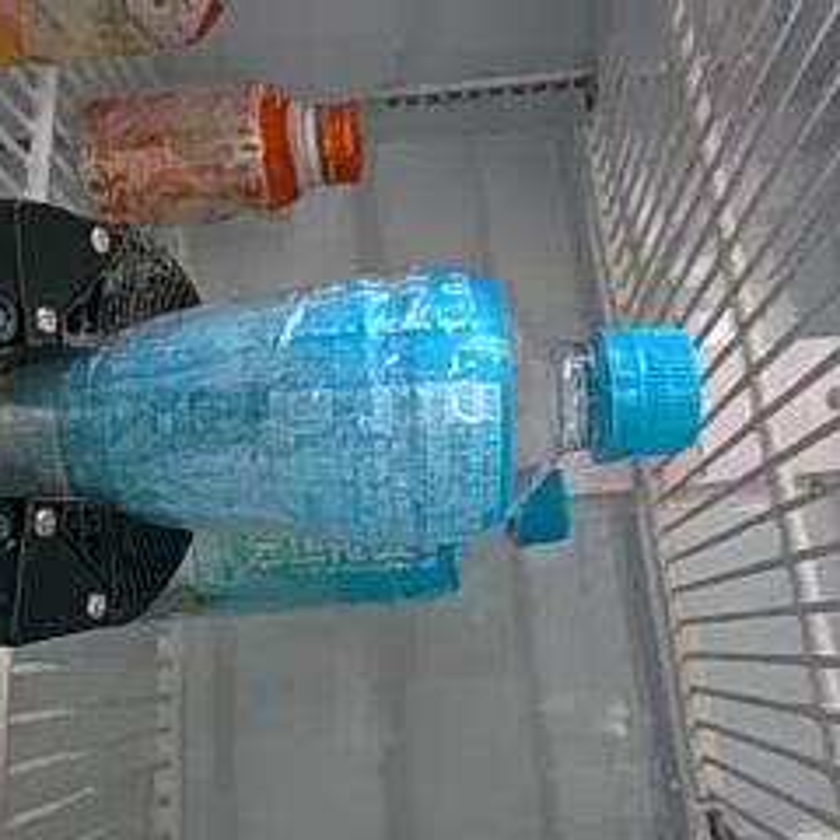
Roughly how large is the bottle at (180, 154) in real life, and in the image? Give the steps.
Real size ≈ 12.7 cm
Edges: (82, 154), (362, 154)
Size in pixels = 362 - 82 = 280 px
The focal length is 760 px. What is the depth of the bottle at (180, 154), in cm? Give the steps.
Depth = focal length * real size / size in pixels = 760 * 12.7 / 280 = 34.5 cm
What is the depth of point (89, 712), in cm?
40.2
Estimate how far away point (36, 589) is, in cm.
13.6
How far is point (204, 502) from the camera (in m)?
0.14
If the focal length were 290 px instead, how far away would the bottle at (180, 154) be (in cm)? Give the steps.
Depth = focal length * real size / size in pixels = 290 * 12.7 / 280 = 13.2 cm
